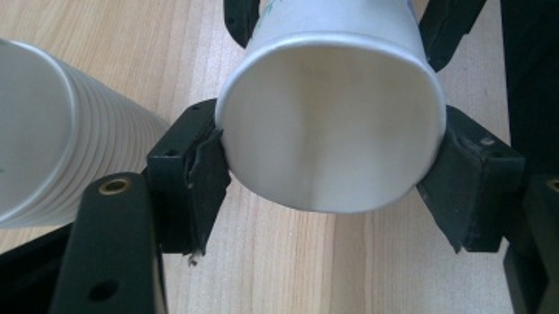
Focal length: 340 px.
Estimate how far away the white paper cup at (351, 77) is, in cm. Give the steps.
Real size ~ 4.8 cm
Edge pixels: (231, 77), (434, 77)
Size in the image = 434 - 231 = 203 px
Distance from the camera = focal length * real size / size in the image = 340 * 4.8 / 203 = 8.0 cm
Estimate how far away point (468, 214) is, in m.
0.078
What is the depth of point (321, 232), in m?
0.205
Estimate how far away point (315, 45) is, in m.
0.075
